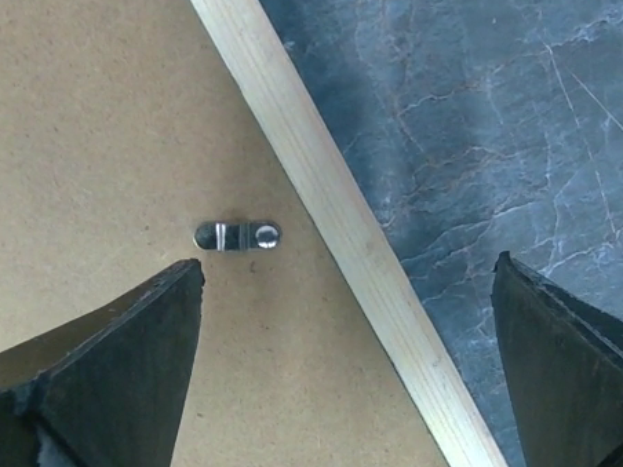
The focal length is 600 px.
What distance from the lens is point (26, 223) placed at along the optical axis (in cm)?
17.1

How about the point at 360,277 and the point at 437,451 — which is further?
the point at 437,451

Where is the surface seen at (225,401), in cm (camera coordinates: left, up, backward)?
(2.5, -5.0, -18.2)

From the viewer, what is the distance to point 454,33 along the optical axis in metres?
0.164

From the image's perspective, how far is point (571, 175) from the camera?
0.173 metres

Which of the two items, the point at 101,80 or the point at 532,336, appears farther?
the point at 101,80

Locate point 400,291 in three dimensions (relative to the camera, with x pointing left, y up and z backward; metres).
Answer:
(-0.025, -0.016, -0.165)

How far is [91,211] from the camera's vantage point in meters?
0.171

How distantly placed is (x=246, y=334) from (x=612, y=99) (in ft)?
0.422

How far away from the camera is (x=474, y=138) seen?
0.558 feet

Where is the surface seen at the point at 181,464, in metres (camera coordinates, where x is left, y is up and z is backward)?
(0.039, -0.070, -0.186)

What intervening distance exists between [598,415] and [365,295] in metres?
0.086

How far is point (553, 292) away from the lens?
4.47 inches

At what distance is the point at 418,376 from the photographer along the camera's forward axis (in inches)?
6.71

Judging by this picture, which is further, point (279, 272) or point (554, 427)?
point (279, 272)

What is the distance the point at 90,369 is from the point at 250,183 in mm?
88

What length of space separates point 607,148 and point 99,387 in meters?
0.152

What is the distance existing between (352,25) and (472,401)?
0.374ft

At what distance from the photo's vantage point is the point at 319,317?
177 mm

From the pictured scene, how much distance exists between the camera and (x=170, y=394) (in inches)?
4.96

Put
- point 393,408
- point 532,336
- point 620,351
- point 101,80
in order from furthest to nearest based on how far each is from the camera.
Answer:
point 393,408
point 101,80
point 532,336
point 620,351

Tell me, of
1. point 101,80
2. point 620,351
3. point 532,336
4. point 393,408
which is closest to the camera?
point 620,351

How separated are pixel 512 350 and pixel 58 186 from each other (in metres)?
0.127
